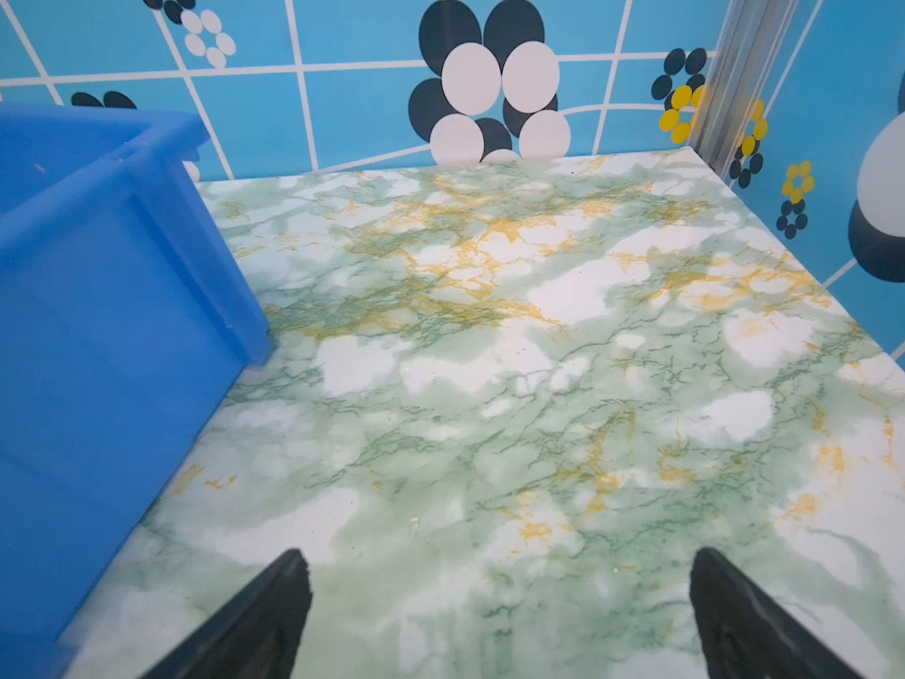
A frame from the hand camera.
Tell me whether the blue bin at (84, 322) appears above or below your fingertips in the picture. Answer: above
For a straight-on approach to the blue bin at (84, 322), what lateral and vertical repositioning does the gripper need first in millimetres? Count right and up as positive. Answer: (-139, 32)
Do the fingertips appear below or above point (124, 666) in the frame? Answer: above
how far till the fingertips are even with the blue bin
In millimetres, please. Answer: 65
